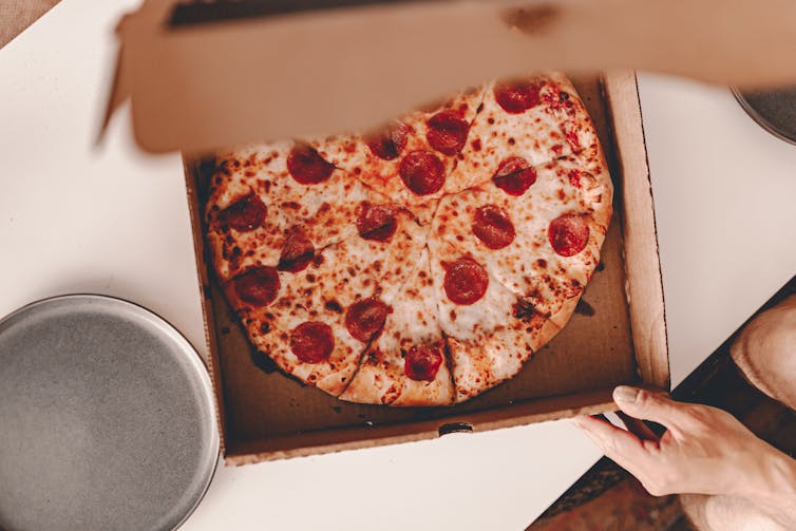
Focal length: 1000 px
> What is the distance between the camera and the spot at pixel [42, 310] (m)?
0.790 metres.
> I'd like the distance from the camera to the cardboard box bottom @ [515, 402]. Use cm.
85.3 centimetres.
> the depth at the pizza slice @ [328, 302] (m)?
0.844 metres.
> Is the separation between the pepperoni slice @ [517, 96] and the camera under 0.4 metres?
No.
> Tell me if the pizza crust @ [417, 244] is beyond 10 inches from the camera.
Yes.
